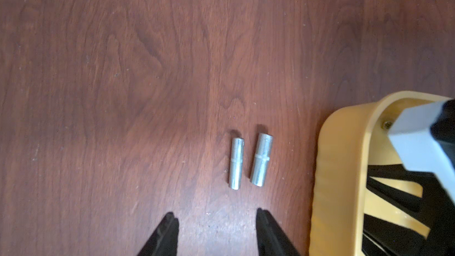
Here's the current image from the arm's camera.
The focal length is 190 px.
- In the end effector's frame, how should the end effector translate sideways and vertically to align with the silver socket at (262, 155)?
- 0.042 m right, 0.033 m down
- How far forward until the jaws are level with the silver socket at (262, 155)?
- 0.082 m
